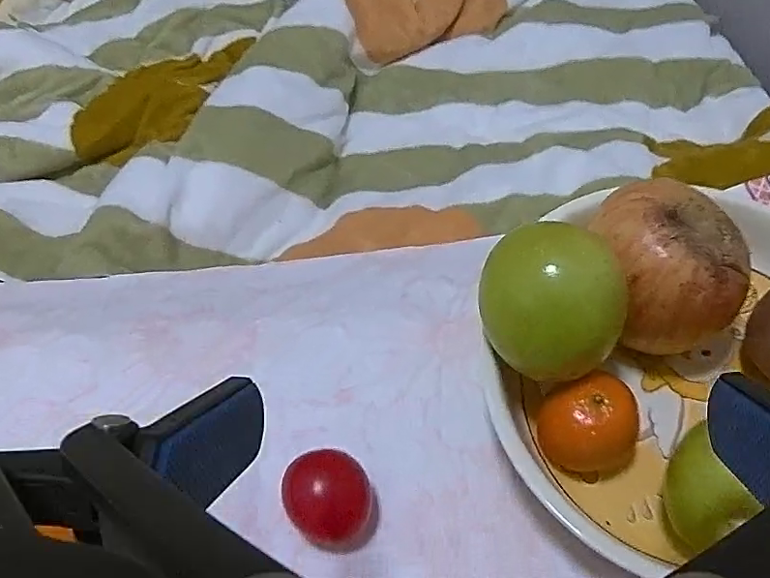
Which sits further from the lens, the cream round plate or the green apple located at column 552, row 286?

Comparing the green apple located at column 552, row 286 with the cream round plate, the object at greater depth is the cream round plate.

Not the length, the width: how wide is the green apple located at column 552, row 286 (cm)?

The breadth of the green apple located at column 552, row 286 is about 5.0 cm.

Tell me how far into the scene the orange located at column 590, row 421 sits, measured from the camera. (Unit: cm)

In camera coordinates, the orange located at column 590, row 421 has a depth of 24.5 cm.

